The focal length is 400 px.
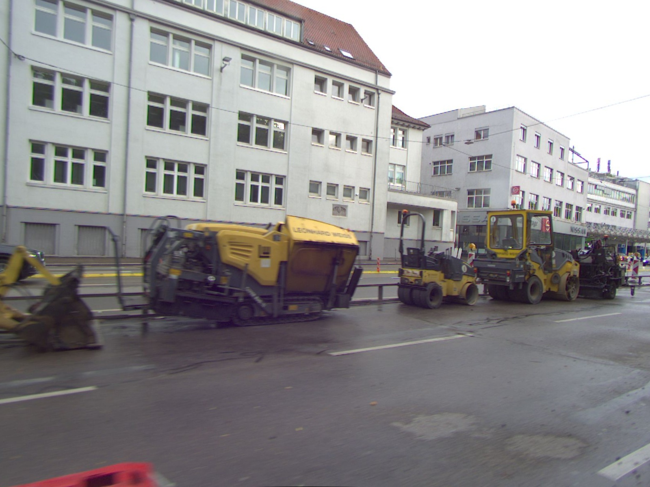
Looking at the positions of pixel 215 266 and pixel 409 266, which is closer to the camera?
pixel 215 266

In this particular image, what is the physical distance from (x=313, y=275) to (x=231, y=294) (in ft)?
5.70

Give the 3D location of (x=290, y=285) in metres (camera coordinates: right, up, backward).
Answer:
(-0.72, -0.81, -8.08)

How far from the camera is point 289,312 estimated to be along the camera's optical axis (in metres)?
7.82

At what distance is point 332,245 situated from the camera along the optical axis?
318 inches

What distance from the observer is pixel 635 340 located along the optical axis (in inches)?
270

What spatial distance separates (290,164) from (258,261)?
22.2 meters

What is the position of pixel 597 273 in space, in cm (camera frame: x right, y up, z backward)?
(902, -96, -1360)

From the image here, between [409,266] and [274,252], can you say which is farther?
[409,266]

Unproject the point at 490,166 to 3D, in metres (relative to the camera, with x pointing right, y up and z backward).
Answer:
(19.28, 8.68, -47.67)

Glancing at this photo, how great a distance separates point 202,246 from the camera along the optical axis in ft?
22.8

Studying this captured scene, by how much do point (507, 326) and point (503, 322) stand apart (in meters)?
0.37

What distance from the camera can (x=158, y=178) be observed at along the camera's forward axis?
24062mm

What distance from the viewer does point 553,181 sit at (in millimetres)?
55718

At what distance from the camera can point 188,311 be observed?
677 centimetres

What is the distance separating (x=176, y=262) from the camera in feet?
23.2

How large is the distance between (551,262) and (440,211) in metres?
26.4

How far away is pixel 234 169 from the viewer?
27183mm

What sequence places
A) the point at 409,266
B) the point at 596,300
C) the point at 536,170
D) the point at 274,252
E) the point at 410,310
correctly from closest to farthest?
the point at 274,252
the point at 410,310
the point at 409,266
the point at 596,300
the point at 536,170

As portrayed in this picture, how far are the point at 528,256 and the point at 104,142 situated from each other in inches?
868

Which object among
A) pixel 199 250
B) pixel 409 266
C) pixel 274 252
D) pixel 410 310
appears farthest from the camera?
pixel 409 266

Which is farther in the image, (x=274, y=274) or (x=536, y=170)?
(x=536, y=170)

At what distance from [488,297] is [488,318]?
12.8ft
